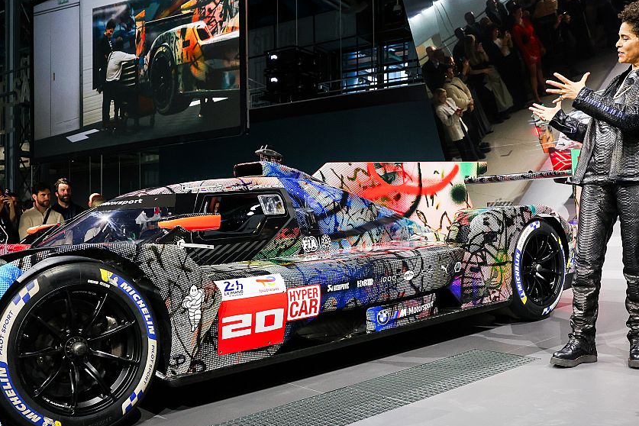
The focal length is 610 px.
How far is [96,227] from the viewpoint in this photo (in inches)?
120

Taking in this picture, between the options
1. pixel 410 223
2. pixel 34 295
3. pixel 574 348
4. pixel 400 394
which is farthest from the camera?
pixel 410 223

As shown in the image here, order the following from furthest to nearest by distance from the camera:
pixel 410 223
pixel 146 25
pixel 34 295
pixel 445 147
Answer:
1. pixel 445 147
2. pixel 146 25
3. pixel 410 223
4. pixel 34 295

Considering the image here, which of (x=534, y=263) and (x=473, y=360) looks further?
(x=534, y=263)

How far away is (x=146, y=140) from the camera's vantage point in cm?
741

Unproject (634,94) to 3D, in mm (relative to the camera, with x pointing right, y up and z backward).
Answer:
(1532, 572, -3173)

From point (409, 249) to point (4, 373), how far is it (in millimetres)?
2414

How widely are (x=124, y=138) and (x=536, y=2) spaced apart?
5.30m

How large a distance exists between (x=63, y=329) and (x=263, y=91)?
9732mm

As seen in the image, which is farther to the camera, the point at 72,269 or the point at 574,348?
the point at 574,348

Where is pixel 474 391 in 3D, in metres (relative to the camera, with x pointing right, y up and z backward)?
(0.69, -0.80, -2.77)

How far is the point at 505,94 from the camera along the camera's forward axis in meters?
8.47

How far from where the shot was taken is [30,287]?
2.05 meters

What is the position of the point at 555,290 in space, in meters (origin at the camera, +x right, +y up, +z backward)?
(1.79, -0.60, -4.81)

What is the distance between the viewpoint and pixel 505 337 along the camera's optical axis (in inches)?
159

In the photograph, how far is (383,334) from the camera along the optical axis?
3342 millimetres

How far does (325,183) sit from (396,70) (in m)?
6.47

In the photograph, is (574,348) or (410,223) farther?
(410,223)

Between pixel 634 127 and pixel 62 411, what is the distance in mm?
2819

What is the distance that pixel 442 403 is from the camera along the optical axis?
2584 mm

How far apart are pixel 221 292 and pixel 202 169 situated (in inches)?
386

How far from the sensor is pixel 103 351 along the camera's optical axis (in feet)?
7.32

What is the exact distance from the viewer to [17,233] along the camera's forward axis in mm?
5166
